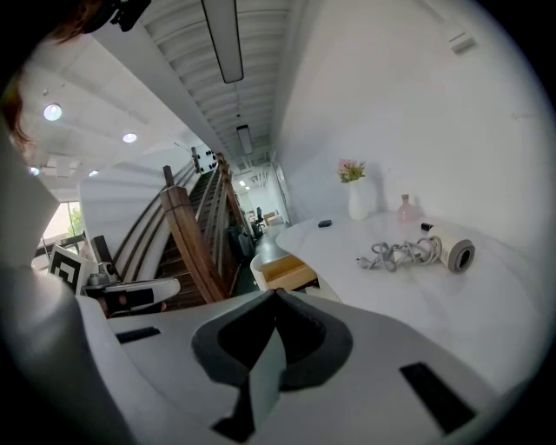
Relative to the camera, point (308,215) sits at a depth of 6.8ft.
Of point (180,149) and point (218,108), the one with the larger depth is point (180,149).
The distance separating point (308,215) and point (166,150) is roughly 13.3ft.
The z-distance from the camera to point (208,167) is 16.3ft.
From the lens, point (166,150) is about 8.8ft away.
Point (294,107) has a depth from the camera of 3.8ft.
